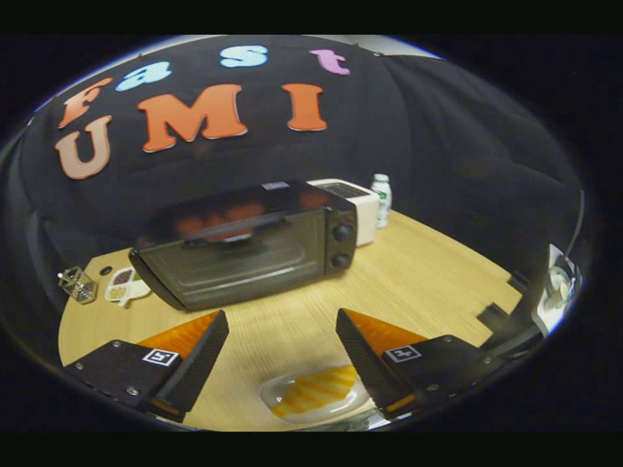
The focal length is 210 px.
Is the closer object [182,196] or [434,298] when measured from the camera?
[434,298]

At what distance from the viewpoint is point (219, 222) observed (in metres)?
0.296

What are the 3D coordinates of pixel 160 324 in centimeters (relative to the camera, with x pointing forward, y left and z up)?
(29.9, 28.7, -20.5)

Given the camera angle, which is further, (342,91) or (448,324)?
(342,91)

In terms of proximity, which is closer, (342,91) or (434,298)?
(434,298)

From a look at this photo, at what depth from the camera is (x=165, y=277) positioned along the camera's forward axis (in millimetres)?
267

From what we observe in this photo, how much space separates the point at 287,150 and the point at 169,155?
41.5 centimetres

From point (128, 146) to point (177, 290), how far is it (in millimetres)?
598

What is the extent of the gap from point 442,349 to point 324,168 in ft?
2.719

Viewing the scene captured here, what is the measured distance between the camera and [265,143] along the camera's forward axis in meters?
0.667

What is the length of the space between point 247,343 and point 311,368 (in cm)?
11.6

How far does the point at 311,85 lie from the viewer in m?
0.604

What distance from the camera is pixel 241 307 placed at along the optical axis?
14.25 inches

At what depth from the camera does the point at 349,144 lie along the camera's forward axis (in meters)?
0.804

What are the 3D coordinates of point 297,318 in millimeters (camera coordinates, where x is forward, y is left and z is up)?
(346, 21, -172)

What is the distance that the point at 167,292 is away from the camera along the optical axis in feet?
0.923

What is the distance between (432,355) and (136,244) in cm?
35.8

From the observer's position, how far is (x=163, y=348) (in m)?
0.074

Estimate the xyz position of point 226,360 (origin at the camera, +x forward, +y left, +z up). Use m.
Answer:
(0.255, 0.126, -0.230)

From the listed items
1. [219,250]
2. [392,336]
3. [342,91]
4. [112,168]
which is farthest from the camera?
[342,91]

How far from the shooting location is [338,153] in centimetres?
80.7

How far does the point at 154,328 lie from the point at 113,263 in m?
0.420

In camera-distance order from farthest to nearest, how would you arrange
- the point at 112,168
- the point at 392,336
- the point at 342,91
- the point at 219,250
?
the point at 342,91 → the point at 112,168 → the point at 219,250 → the point at 392,336
